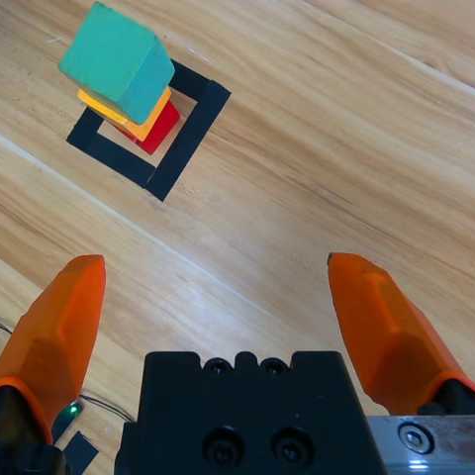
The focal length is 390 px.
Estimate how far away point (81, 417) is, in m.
0.324
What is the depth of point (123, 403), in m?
0.318
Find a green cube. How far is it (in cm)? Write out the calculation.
Location: (117, 59)
Edge pixels: (76, 36), (164, 89)
Span in pixels = √((164 − 76)² + (89 − 36)²) = 103 px
Physical span ≈ 5.2 cm
Depth = focal length × physical span ÷ span in pixels = 390 × 5.2 ÷ 103 = 19.7 cm
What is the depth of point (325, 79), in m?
0.294
